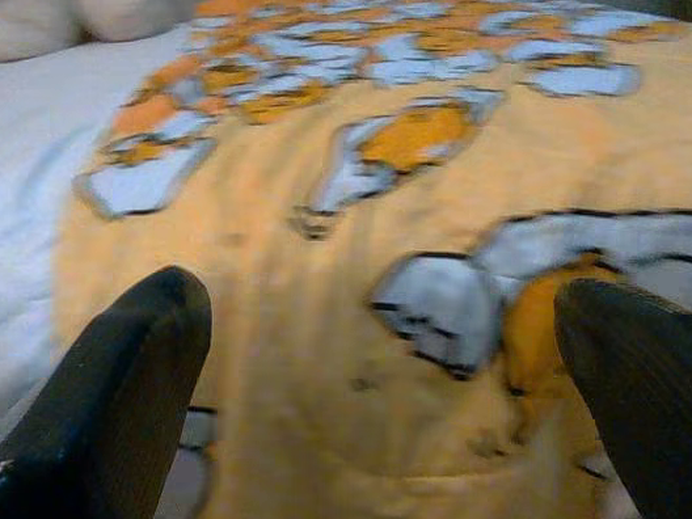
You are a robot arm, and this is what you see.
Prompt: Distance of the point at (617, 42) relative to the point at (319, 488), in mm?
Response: It comes to 674 millimeters.

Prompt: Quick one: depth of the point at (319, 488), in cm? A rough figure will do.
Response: Roughly 47 centimeters.

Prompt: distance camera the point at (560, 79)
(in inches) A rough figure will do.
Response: Somewhere near 24 inches.

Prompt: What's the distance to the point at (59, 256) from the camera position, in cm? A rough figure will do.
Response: I'd say 45 centimeters.

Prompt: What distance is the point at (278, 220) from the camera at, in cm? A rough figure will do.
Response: About 43 centimeters from the camera.

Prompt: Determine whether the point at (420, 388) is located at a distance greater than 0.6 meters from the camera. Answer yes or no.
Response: No

